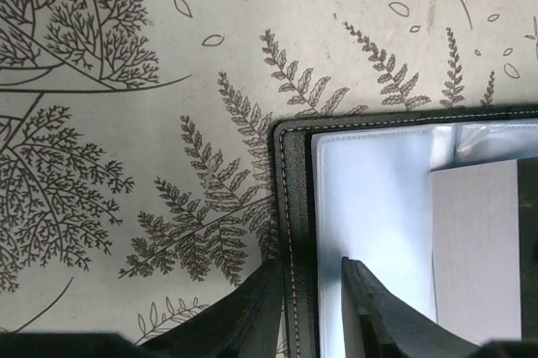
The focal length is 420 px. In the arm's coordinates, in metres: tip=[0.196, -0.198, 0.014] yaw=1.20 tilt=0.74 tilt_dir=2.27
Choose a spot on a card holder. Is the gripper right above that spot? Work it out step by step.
Card holder: at (295, 132)
Where the gripper would land: (309, 266)
Offset right in the image ≈ -0.005 m
Offset up in the image ≈ 0.048 m
Image right, in the arm's axes = (cos(yaw), sin(yaw)) = (cos(1.20), sin(1.20)) = (0.362, 0.932)
Image up, in the arm's axes = (-sin(yaw), cos(yaw)) = (-0.932, 0.362)
Move = offset right * image right + offset up * image up = -0.005 * (0.362, 0.932) + 0.048 * (-0.932, 0.362) = (-0.047, 0.013) m
Target = tip + move = (0.196, -0.198) + (-0.047, 0.013) = (0.149, -0.185) m
Length of the move = sqrt((-0.047)^2 + 0.013^2) = 0.049 m
Lined up (within 0.02 m)? 0.049 >= 0.02, so no
